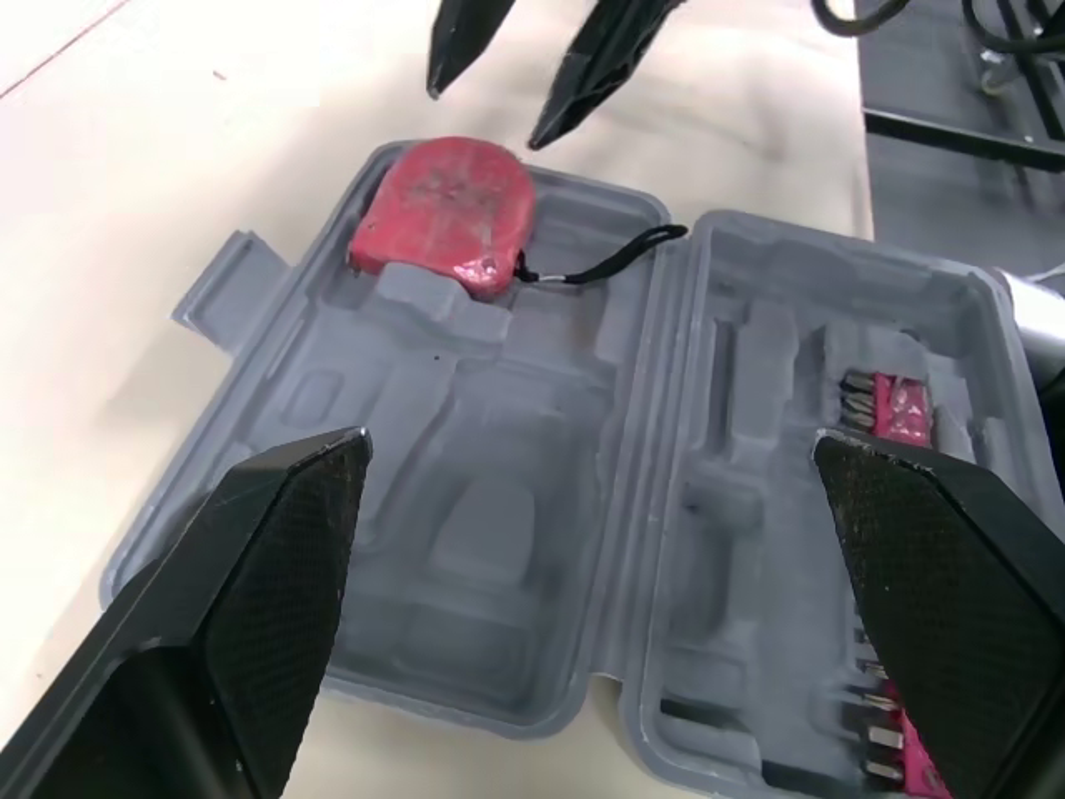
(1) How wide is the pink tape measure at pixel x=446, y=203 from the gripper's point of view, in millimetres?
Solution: roughly 60 mm
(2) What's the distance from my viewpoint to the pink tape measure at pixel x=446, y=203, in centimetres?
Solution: I'd estimate 24.3 cm.
